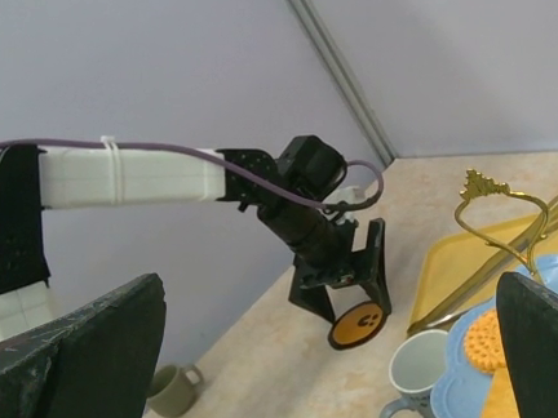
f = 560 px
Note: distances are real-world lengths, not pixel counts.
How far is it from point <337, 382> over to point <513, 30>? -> Close to 541 mm.
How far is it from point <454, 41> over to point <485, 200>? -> Close to 256 mm.
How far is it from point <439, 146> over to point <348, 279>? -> Close to 453 mm.
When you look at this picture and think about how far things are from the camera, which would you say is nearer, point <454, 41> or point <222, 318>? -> That would be point <454, 41>.
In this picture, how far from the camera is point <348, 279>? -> 680 mm, roughly.
